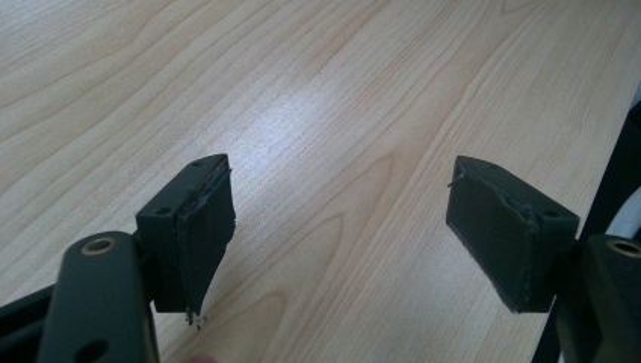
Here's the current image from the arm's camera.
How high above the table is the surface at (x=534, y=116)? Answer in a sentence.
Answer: The surface at (x=534, y=116) is 0 mm above the table.
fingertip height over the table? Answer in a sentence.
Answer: To bring its tips level with the table, the hand must descend 36 mm.
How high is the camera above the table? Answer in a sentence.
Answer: The lens's height over the table is 132 mm.
